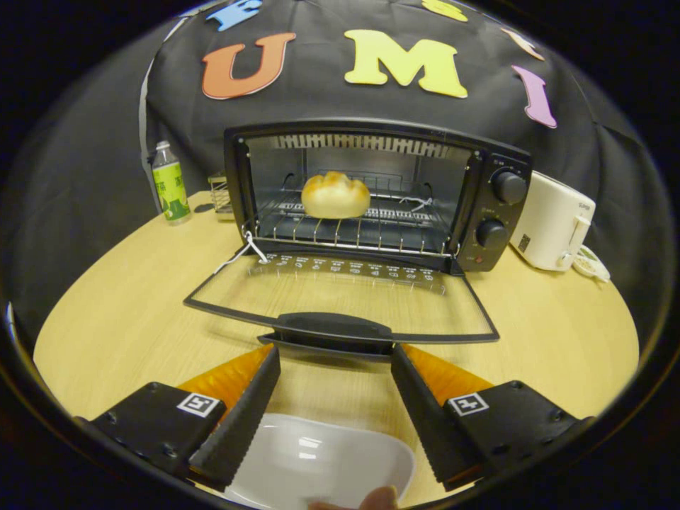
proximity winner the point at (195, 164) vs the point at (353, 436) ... the point at (353, 436)
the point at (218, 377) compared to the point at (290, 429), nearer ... the point at (218, 377)
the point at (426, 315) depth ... 22 cm
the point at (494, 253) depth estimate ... 23 cm
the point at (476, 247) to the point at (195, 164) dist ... 78 cm
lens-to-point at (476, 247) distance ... 24 cm
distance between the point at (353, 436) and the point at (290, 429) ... 4 cm
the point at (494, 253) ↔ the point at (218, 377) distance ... 29 cm
